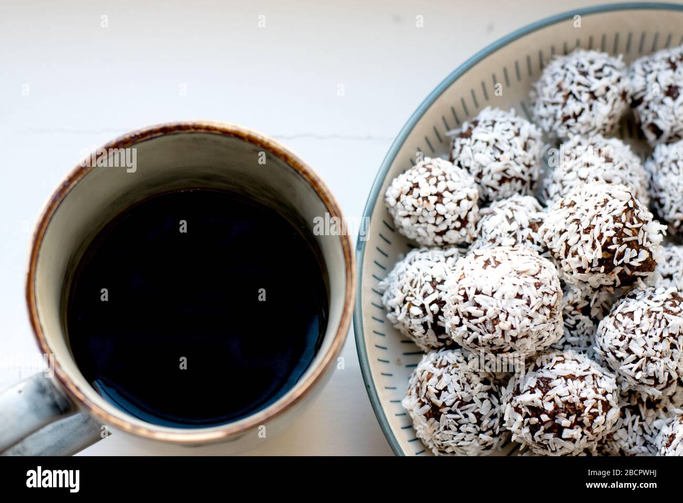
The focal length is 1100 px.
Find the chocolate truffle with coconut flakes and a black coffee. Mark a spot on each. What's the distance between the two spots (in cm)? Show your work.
Chocolate truffle with coconut flakes: pixel (602, 237), depth ≈ 30.5 cm
Black coffee: pixel (197, 309), depth ≈ 29.4 cm
Difference across the image ≈ 11.3 cm
Depth difference = 30.5 − 29.4 = 1.1 cm
Distance = √(difference across the image² + depth difference²) = √(11.3² + 1.1²) = 11.4 cm
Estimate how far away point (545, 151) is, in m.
0.346
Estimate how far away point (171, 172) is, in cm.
28.8
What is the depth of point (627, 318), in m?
0.308
